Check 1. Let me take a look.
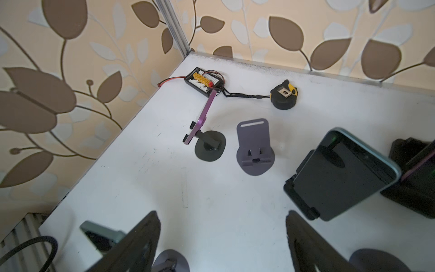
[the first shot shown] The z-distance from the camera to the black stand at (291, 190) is 12 inches.
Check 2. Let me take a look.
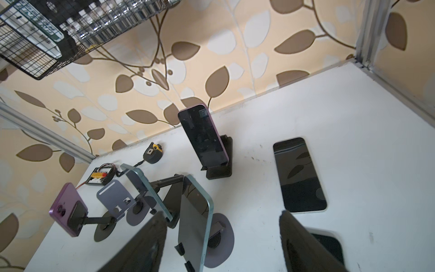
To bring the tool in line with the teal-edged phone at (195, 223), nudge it left.
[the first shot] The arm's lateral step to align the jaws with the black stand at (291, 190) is 5 inches right.
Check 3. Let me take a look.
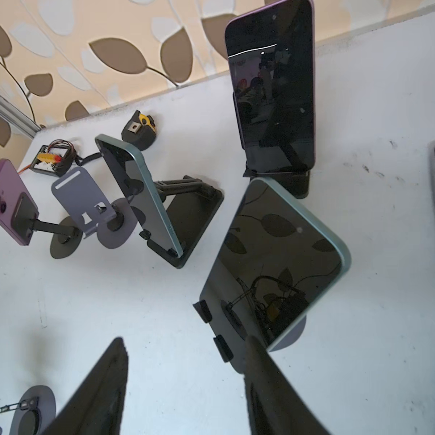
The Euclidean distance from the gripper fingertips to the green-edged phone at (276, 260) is 3 inches.
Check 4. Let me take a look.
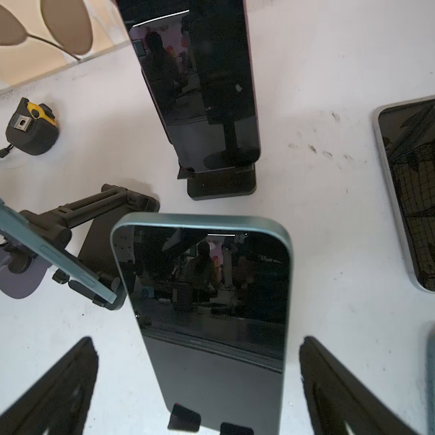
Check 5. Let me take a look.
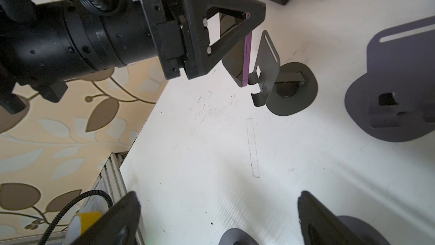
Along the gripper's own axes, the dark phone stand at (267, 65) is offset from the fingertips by 2 inches right, 1 inch up and 6 inches forward.
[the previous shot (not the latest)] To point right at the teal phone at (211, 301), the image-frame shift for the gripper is up.
